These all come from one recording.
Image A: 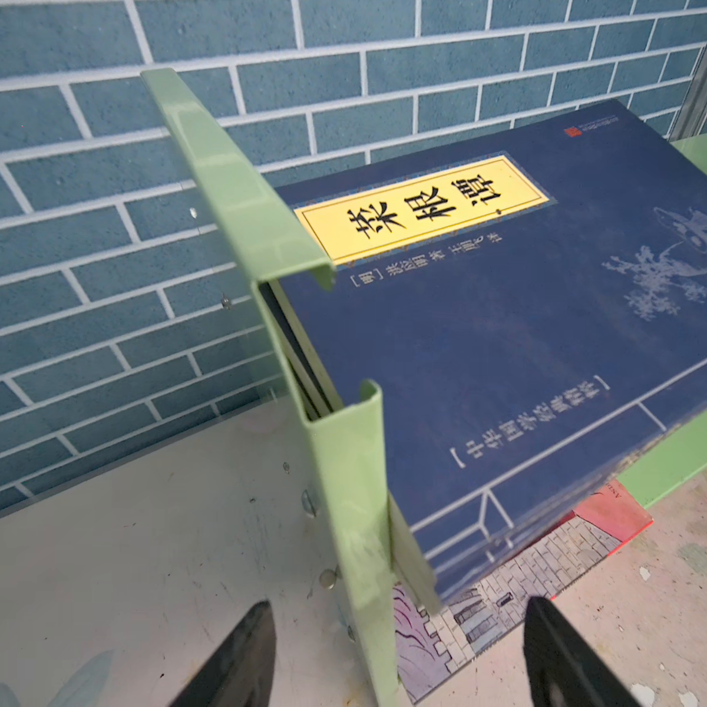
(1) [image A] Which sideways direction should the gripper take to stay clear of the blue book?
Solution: left
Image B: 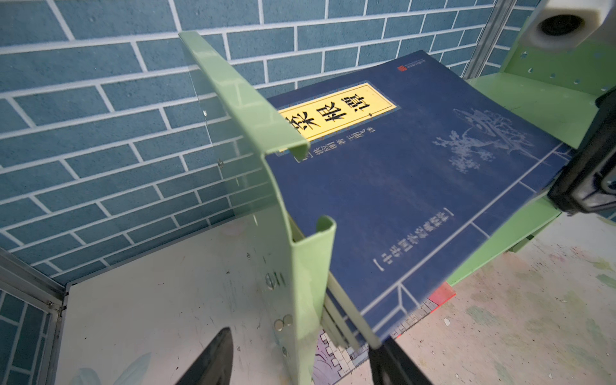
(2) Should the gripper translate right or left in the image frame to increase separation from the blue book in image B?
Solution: left
